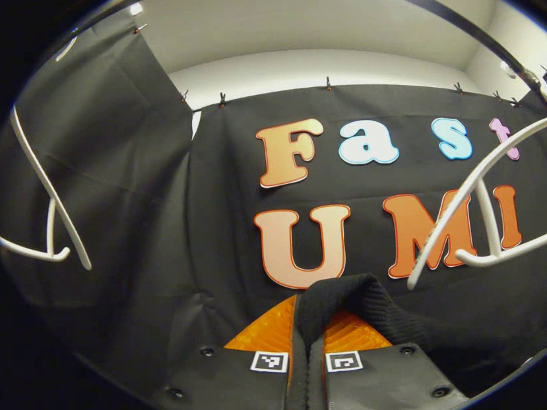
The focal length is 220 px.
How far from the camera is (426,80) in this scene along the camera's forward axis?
1026mm

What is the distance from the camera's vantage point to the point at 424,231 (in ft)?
1.79

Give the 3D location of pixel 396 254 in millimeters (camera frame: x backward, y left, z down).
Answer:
(-576, -386, 188)

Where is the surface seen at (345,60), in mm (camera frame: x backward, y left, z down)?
(-1217, -509, -1301)

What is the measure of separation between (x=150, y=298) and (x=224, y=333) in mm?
312

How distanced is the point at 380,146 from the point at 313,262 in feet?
1.74

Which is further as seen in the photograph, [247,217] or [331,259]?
[247,217]

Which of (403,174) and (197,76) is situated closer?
(403,174)

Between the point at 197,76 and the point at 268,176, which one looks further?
the point at 197,76

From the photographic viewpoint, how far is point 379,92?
0.75 metres

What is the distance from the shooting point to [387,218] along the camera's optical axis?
1.983 feet

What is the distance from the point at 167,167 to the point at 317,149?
58.1 centimetres

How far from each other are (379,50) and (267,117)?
4.837 ft

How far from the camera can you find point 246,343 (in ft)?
0.27

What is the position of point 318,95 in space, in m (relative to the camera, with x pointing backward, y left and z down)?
(-0.837, -0.189, -0.577)

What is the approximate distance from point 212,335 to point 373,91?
1.34 metres

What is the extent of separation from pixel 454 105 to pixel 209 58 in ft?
5.97

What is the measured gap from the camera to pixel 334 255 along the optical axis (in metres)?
0.64

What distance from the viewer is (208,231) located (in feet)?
2.50

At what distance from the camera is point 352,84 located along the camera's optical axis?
85.1 cm

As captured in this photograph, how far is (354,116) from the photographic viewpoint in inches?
29.53
